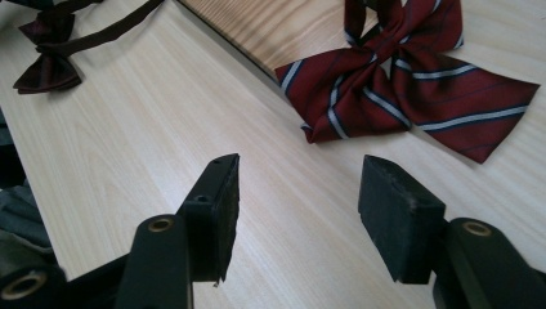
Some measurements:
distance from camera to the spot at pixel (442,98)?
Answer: Approximately 185 millimetres.
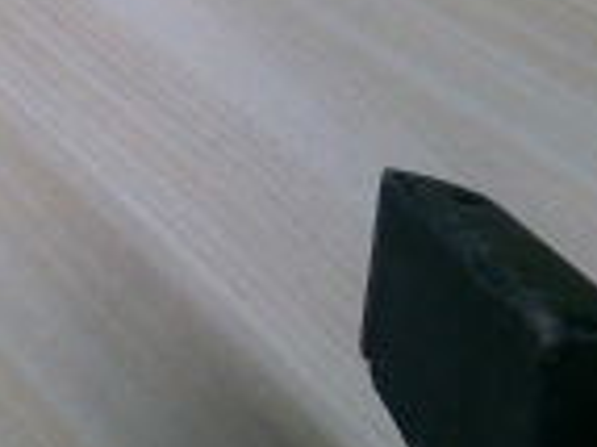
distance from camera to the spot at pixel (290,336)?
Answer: Approximately 147 millimetres.
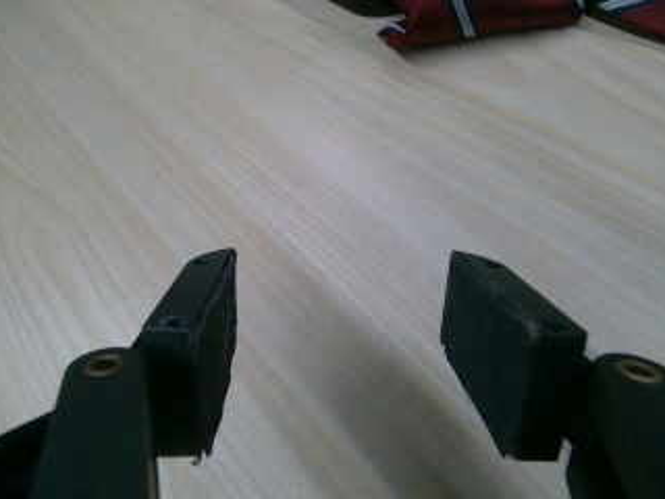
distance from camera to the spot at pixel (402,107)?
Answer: Approximately 171 millimetres.
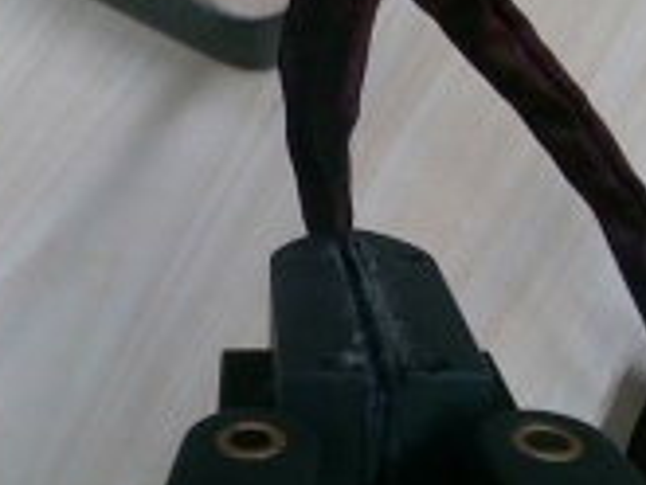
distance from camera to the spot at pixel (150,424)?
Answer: Approximately 220 millimetres.
